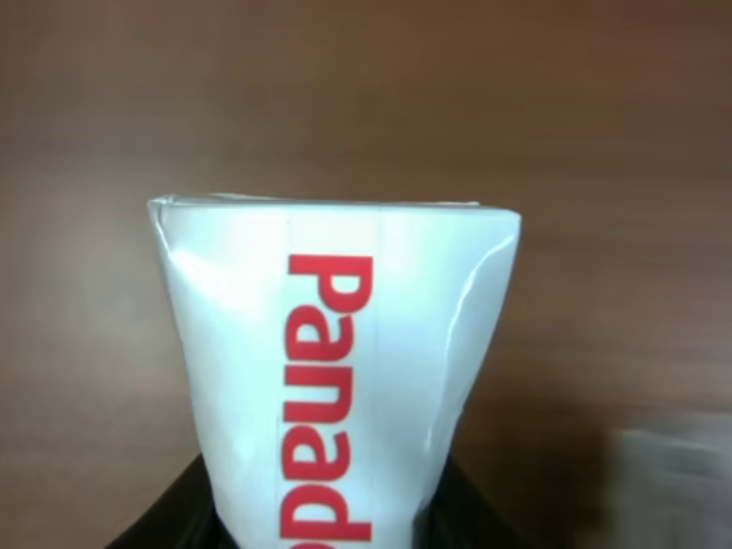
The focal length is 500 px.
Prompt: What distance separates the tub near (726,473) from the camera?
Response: 9.9 inches.

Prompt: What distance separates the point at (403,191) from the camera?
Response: 10.2 inches.

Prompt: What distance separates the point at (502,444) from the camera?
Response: 9.6 inches.

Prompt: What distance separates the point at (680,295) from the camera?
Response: 10.3 inches.

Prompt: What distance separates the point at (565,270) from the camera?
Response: 10.2 inches.

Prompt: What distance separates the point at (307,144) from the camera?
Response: 10.2 inches.

